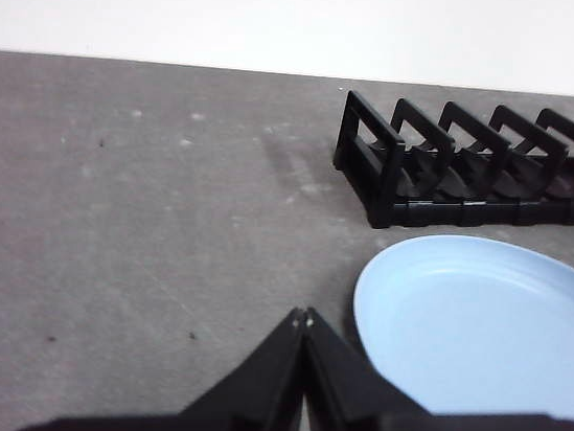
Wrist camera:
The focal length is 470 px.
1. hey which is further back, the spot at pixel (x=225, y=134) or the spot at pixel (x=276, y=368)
the spot at pixel (x=225, y=134)
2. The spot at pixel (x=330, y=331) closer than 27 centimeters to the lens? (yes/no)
yes
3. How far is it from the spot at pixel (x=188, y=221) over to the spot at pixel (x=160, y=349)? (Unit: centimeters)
12.6 centimeters
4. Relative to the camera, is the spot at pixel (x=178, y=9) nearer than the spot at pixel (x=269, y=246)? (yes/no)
no
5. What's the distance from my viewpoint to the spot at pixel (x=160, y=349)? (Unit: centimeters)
25.6 centimeters
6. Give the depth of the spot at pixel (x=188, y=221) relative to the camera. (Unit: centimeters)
36.2 centimeters
